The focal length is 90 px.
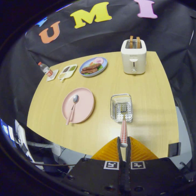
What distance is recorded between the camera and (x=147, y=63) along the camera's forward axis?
477mm

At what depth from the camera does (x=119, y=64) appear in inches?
21.65

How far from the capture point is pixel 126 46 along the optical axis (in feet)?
1.268

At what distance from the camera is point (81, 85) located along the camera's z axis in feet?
1.817

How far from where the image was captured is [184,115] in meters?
0.636

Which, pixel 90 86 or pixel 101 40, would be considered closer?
pixel 90 86

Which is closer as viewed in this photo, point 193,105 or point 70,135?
point 70,135

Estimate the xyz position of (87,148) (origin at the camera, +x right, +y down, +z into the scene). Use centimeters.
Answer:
(-6.9, 24.9, 32.5)

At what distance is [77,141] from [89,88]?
0.335 metres

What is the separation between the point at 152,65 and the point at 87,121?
1.793 ft

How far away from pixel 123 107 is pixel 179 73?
3.043 ft

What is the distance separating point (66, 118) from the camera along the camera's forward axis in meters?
0.439

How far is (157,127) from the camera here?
0.268m

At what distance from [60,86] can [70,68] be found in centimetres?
18.8

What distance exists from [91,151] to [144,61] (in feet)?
1.774

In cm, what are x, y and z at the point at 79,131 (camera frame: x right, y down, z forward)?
(-10.2, 17.9, 39.0)

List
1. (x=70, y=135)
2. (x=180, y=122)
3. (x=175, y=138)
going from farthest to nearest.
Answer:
(x=180, y=122), (x=70, y=135), (x=175, y=138)

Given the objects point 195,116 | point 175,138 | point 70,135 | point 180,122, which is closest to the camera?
point 175,138

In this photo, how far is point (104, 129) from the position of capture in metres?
0.356

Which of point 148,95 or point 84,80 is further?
point 84,80

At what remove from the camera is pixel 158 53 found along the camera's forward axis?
602mm

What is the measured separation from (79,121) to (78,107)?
0.092 meters

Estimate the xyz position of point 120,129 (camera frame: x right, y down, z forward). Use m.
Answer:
(0.084, 0.148, 0.331)
